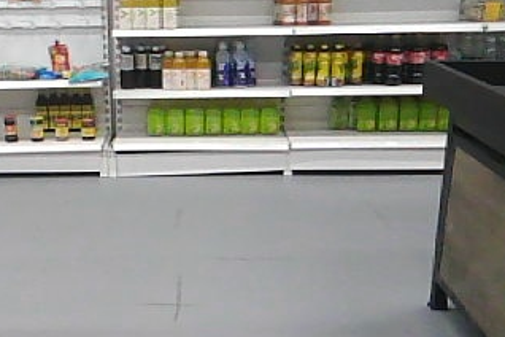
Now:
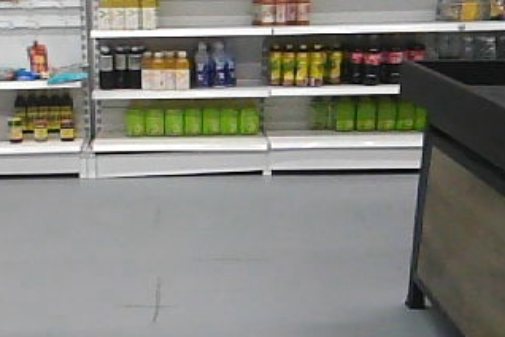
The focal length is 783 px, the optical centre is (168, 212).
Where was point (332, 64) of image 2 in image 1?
[354, 64]
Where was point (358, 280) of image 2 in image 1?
[379, 281]
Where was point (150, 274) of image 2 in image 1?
[170, 273]
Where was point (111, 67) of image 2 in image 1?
[132, 67]
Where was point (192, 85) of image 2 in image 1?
[213, 84]
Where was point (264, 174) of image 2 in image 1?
[284, 174]
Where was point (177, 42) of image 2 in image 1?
[198, 41]
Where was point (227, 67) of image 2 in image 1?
[248, 67]
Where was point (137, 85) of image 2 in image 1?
[158, 84]
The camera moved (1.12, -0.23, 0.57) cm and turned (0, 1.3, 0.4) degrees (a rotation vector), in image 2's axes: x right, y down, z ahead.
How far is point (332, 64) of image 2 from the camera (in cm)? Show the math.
In image 1: (354, 64)
Lens distortion: small
Without the rotation = (354, 64) rotated by (0, -1.3, -0.4) degrees = (334, 64)
Disparity in x = 334 - 332 = 2 px, too small to triangulate
Depth ~ 392.8 cm
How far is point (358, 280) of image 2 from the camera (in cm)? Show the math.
In image 1: (379, 281)
Lens distortion: small
Without the rotation = (379, 281) rotated by (0, -1.3, -0.4) degrees = (361, 279)
Disparity in x = 361 - 358 = 3 px, too small to triangulate
Depth ~ 263.9 cm
